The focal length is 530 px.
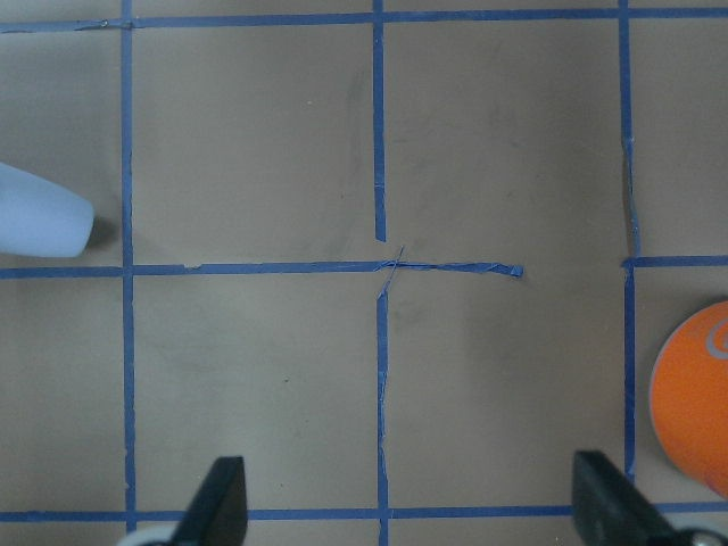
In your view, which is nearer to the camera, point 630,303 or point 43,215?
point 43,215

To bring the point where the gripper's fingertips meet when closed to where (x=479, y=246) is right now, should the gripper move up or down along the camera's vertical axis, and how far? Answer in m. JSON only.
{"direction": "up", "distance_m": 0.085}

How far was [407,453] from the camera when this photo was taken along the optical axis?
50.4cm

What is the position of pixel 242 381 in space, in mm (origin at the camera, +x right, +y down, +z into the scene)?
(-117, 102, 505)

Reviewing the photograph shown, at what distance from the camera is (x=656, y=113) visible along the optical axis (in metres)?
0.501

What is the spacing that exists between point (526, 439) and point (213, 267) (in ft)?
1.117

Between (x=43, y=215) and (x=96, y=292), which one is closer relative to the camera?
(x=43, y=215)

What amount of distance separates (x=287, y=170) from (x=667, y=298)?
382 millimetres

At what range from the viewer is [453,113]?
0.503m

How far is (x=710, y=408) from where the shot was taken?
15.91 inches

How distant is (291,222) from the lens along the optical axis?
50.5cm

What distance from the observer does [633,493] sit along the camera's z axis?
11.9cm

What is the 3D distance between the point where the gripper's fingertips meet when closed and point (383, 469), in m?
0.367

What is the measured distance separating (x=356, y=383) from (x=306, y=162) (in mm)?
217

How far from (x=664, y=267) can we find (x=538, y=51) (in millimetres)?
238

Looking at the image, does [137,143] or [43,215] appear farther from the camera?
[137,143]

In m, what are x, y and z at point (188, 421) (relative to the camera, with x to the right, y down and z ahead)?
(-0.170, 0.141, 0.506)

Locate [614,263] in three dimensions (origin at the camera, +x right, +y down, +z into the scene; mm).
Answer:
(237, -11, 502)

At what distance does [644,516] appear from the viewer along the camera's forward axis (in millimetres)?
111

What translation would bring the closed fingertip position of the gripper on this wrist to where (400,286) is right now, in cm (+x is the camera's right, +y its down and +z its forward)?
(2.2, -4.7, 34.3)

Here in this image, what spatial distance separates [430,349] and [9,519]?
440mm

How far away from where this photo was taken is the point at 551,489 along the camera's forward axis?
503 mm

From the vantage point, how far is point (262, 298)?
1.657 feet

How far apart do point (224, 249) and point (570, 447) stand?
1.247 ft

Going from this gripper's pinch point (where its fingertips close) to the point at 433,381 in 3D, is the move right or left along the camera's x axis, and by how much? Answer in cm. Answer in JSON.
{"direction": "right", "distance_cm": 5.3}
